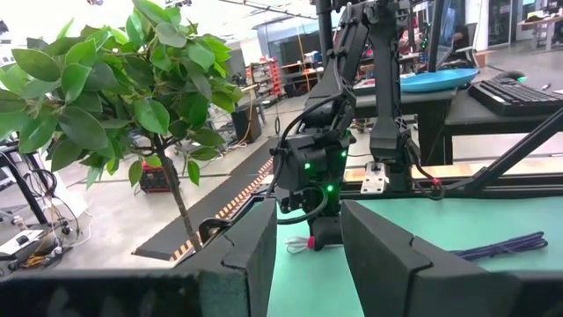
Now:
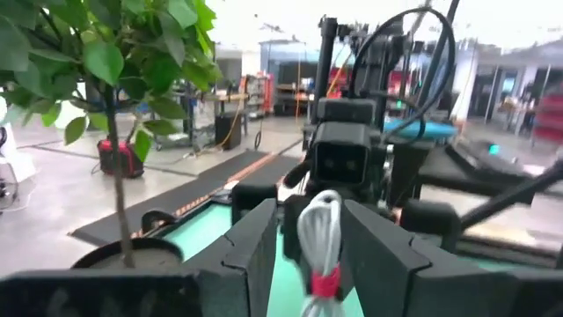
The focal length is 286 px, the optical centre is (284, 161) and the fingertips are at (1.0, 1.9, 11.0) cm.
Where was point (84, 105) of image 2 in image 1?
[139, 151]
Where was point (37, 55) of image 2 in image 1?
[107, 129]
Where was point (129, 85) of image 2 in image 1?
[175, 129]
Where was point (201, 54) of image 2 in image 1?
[221, 80]
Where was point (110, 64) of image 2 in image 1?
[158, 118]
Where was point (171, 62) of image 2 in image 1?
[201, 98]
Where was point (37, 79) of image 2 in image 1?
[110, 147]
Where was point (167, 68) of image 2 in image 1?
[199, 104]
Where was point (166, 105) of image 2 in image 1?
[205, 134]
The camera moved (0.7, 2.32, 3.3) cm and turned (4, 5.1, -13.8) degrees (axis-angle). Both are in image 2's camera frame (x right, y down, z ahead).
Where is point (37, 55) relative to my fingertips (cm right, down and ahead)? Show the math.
Match in image 1: (107, 129)
Lens distortion: small
Corrected for the turn = (107, 129) rotated by (-4, -5.1, 13.8) degrees = (83, 101)
Disparity in x = 83 - 37 = 46 px
Pixels from centre = 83 - 284 = -201 px
Depth = (focal length * move right - pixels from centre * move ahead) / disparity = (286 * 0.7 - (-201) * 3.3) / 46 = (200.2 - (-663.3)) / 46 = 863.5 / 46 = 18.8 cm
Right of the camera ≈ -16.5 cm
Down from the camera ≈ -7.0 cm
From the fingertips = (right, down, depth) - fingertips = (-16.5, -7.0, 18.8) - (1.0, 1.9, 11.0) = (-17.5, -8.9, 7.8) cm
Between the fingers? no
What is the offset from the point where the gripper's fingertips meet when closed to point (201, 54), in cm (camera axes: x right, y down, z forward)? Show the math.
Match in image 1: (221, 80)
Lens distortion: small
Corrected for the turn = (221, 80) rotated by (-4, -5.1, 13.8) degrees = (214, 84)
Disparity in y = 84 - 54 = 30 px
Pixels from centre = 84 - 161 = -77 px
Depth = (focal length * move down - pixels from centre * move ahead) / disparity = (286 * 2.32 - (-77) * 3.3) / 30 = (663.52 - (-254.1)) / 30 = 917.62 / 30 = 30.6 cm
Right of the camera ≈ -8.9 cm
Down from the camera ≈ -11.6 cm
From the fingertips = (right, down, depth) - fingertips = (-8.9, -11.6, 30.6) - (1.0, 1.9, 11.0) = (-9.9, -13.5, 19.6) cm
Between the fingers? no
